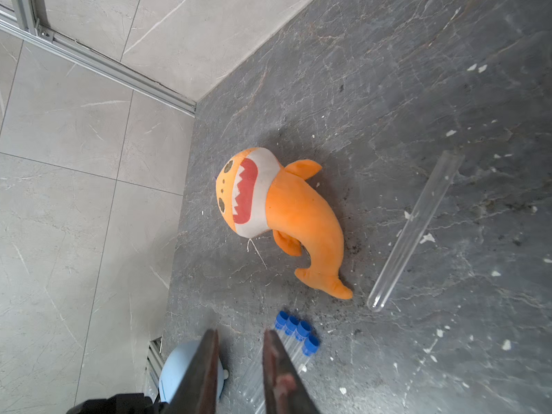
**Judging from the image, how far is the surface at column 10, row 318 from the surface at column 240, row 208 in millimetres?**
609 mm.

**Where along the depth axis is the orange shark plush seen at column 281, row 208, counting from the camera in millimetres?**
274 mm.

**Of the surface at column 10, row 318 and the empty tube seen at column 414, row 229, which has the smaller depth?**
The empty tube seen at column 414, row 229.

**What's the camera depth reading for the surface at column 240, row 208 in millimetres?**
305 mm.

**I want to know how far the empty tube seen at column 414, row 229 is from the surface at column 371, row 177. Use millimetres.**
67 mm.

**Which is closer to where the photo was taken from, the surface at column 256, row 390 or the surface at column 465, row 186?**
The surface at column 465, row 186.

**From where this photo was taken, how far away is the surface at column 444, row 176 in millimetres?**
228 mm.

